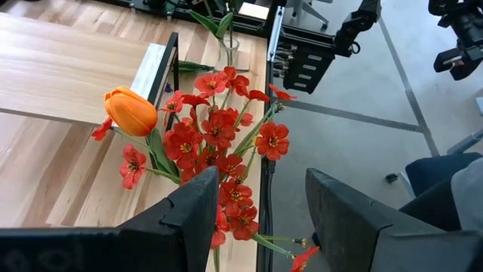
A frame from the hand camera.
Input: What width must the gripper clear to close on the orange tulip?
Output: About 1.1 in across.
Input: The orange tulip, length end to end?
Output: Best guess, 1.7 in.
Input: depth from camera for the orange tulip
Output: It's about 7.6 in away.
